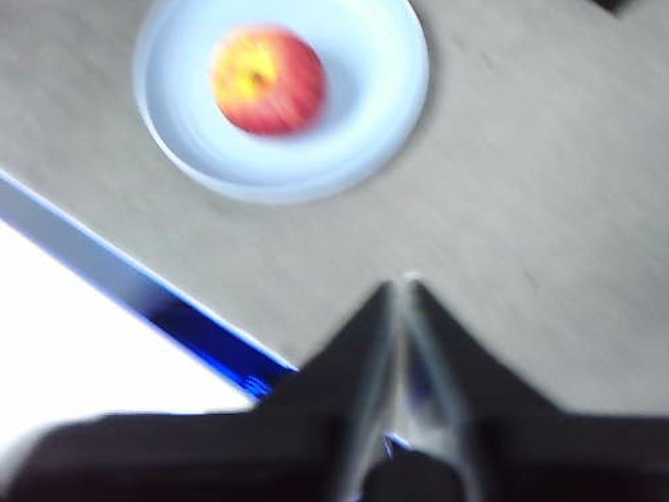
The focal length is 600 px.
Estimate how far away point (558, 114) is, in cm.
43.2
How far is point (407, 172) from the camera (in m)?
0.421
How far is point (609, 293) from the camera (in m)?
0.395
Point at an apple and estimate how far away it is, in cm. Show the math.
Location: (266, 72)
Endpoints: (212, 80), (325, 80)
Size in the image = 325 - 212 = 113 px
Actual size ≈ 7.0 cm
Distance from the camera = focal length · actual size / size in the image = 600 · 7.0 / 113 = 37.2 cm
